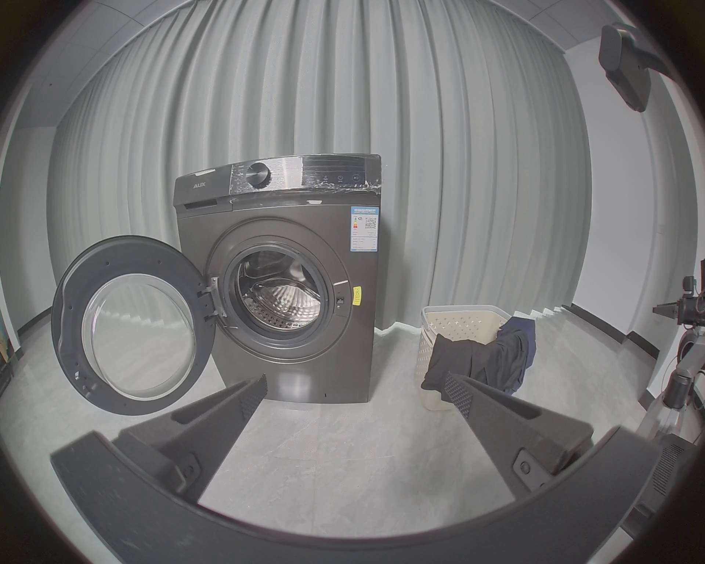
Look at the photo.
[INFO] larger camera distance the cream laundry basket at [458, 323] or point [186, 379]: The cream laundry basket at [458, 323].
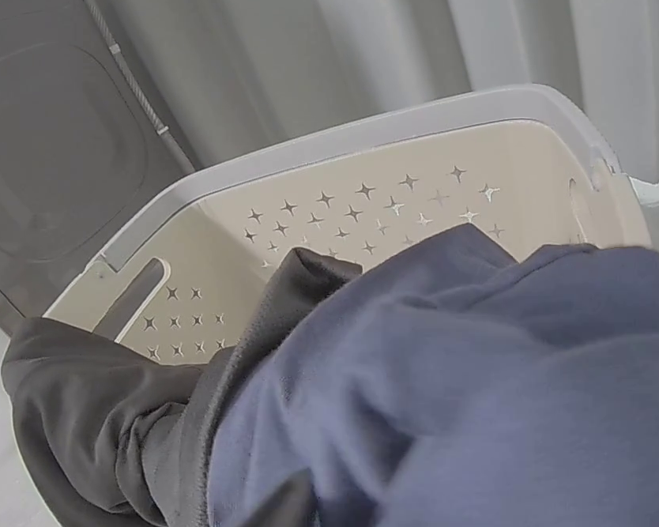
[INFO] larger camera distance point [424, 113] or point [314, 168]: Point [314, 168].
